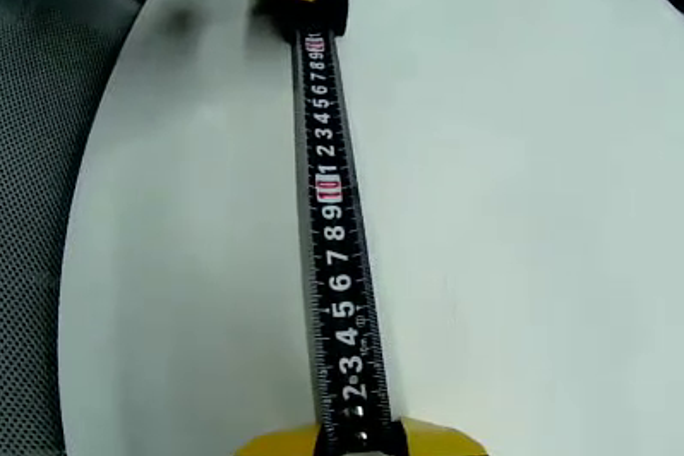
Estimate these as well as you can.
Q: I'd like to know the width of the black tape measure.
A: Probably around 23 mm.
